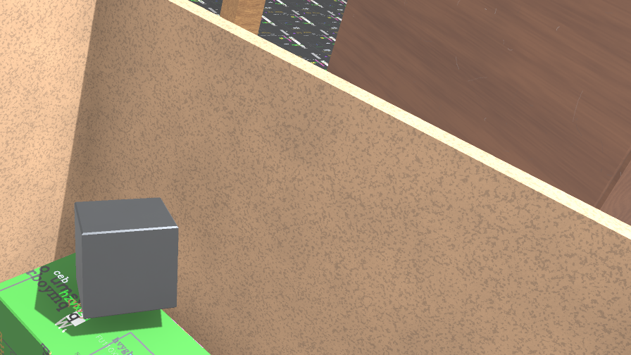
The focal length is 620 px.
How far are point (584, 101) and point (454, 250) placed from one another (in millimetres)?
152

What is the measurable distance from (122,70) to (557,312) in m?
0.276

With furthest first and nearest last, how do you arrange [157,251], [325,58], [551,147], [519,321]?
[325,58] → [551,147] → [157,251] → [519,321]

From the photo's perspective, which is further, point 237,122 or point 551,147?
point 551,147

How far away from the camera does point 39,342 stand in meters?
0.308

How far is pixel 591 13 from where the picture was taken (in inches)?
14.68

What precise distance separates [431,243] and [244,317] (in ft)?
0.478

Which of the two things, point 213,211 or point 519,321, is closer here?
point 519,321

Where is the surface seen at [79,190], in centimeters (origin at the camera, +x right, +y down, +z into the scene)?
(-16.5, 0.9, 43.8)

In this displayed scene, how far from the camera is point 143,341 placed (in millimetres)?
325

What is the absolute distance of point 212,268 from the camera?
0.393m

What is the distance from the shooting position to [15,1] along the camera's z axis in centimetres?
32.3

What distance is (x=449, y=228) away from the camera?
0.294m

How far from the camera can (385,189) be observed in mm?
306

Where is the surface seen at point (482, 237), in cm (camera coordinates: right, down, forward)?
(7.7, 2.7, 28.7)

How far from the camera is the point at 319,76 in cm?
30.7

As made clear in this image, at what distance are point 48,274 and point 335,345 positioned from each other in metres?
0.165

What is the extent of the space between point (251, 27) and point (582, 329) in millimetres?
2433

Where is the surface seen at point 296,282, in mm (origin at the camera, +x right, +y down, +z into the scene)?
(-11, 60, 358)

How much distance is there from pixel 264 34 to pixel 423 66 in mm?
2386

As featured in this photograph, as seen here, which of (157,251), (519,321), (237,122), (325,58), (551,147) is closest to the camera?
(519,321)

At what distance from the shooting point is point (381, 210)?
0.311 metres
